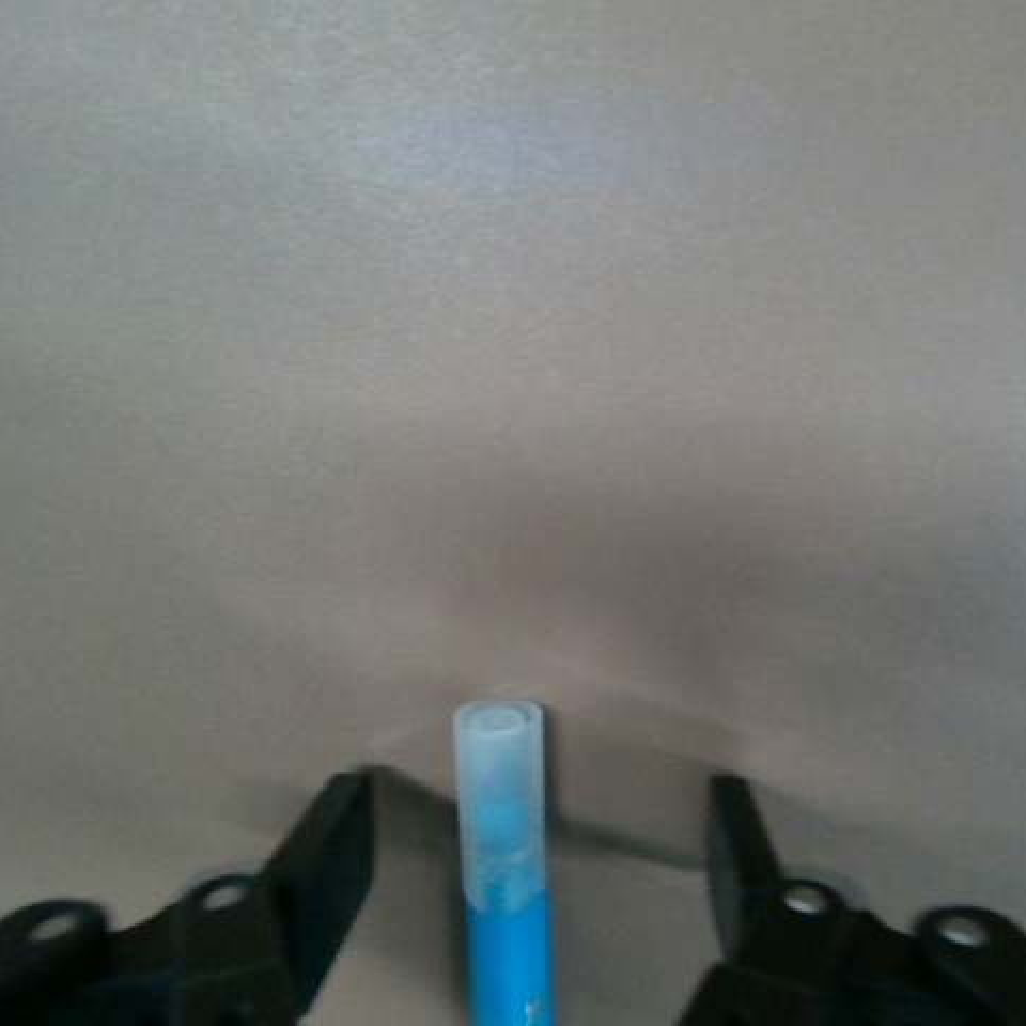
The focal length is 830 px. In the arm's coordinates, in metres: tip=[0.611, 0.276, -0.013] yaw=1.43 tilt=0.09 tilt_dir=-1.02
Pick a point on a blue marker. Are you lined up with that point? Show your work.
Blue marker: pixel (505, 858)
Spot straight below the gripper: (546, 817)
Offset right in the image ≈ -0.005 m
Offset up in the image ≈ 0.001 m
Image right, in the arm's axes = (cos(yaw), sin(yaw)) = (cos(1.43), sin(1.43)) = (0.140, 0.990)
Image up, in the arm's axes = (-sin(yaw), cos(yaw)) = (-0.990, 0.140)
Move = offset right · image right + offset up · image up = -0.005 · (0.140, 0.990) + 0.001 · (-0.990, 0.140) = (-0.002, -0.005) m
Goal = tip + move = (0.611, 0.276) + (-0.002, -0.005) = (0.609, 0.271) m
Distance to move = √((-0.002)² + (-0.005)²) = 0.005 m
Lined up (within 0.02 m)? 0.005 < 0.02, so yes
